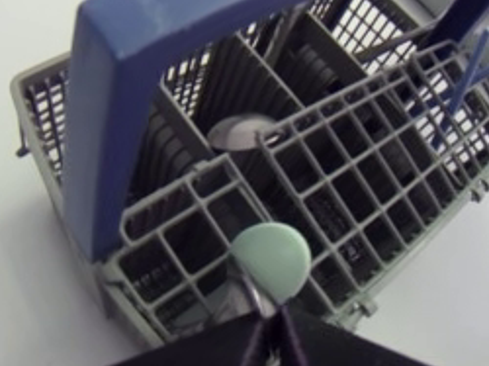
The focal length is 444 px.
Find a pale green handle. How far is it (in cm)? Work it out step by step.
Position in the image: (274, 255)
Endpoints: (253, 279), (298, 233)
Size in the image = sqrt((298 - 253)^2 + (279 - 233)^2) = 64 px
Actual size ≈ 1.7 cm
Depth = focal length * actual size / size in the image = 444 * 1.7 / 64 = 11.8 cm
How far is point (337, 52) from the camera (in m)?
0.216
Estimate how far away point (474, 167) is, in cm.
21.2
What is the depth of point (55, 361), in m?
0.215
